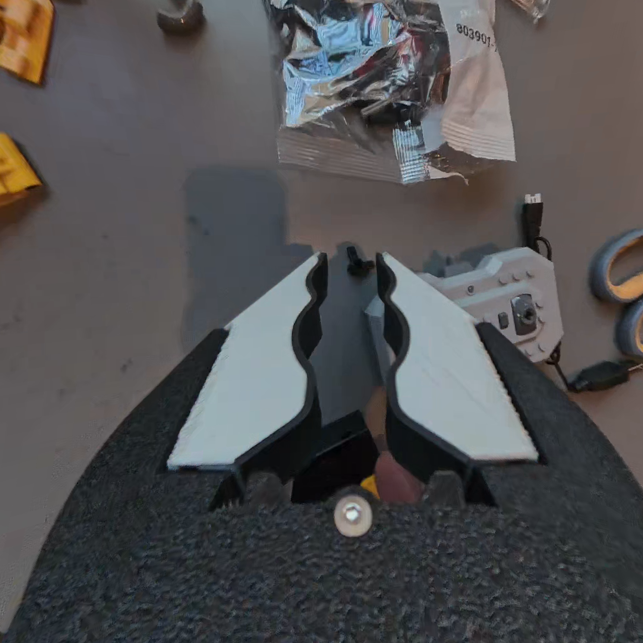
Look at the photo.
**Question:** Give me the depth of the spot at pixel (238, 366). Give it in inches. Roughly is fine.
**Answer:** Roughly 3 in.

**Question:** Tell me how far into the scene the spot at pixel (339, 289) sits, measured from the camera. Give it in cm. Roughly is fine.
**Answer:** Depth: 19 cm.

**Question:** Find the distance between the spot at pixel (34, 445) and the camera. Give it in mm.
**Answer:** 187 mm or so.

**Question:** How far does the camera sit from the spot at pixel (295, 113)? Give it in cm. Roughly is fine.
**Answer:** Close to 16 cm.

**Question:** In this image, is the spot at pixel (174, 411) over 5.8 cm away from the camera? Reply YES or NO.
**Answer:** YES

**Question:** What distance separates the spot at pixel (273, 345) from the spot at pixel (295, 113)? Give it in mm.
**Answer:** It comes to 126 mm.

